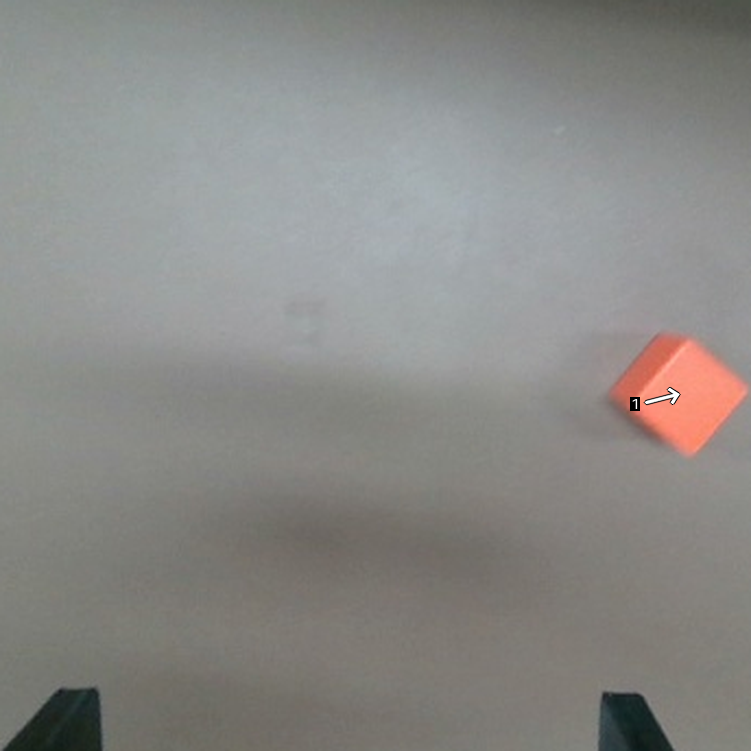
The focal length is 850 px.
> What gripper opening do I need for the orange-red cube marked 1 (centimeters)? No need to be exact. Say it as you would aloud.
six centimetres
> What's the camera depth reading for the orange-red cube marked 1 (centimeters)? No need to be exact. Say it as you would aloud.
forty-nine centimetres
